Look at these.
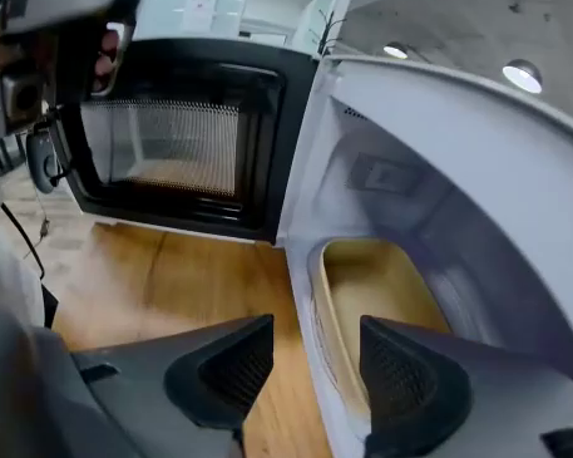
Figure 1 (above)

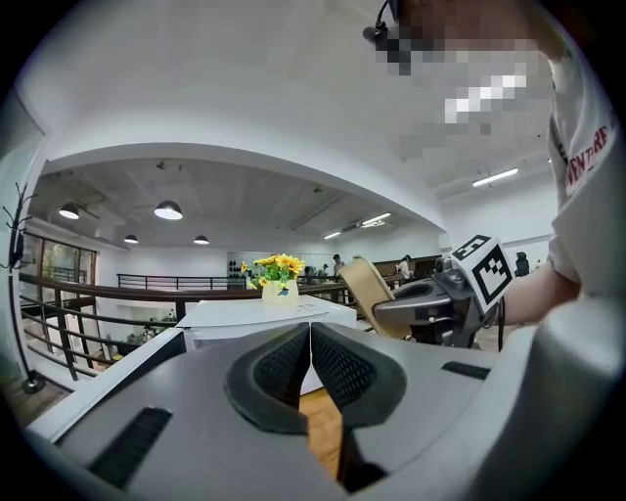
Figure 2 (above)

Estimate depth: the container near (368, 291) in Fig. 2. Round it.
0.20 m.
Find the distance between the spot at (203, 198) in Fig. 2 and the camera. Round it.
3.41 m.
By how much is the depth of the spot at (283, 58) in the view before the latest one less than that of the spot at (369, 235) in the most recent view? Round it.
5.28 m.
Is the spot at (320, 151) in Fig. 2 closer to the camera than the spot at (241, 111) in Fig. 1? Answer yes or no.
No.
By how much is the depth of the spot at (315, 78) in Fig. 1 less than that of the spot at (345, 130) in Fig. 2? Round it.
1.62 m.
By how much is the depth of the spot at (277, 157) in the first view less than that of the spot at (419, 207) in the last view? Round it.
2.36 m.
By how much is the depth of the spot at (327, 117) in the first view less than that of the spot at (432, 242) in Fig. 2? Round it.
3.91 m.
